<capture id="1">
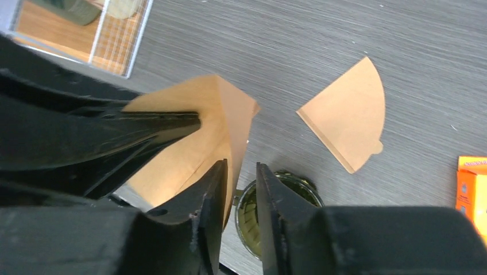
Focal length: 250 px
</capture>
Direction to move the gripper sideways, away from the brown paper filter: left.
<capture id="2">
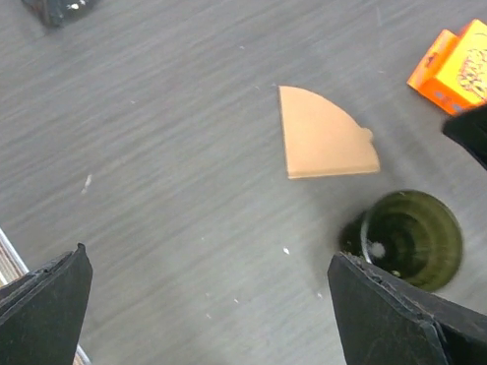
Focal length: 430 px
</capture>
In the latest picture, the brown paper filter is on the right.
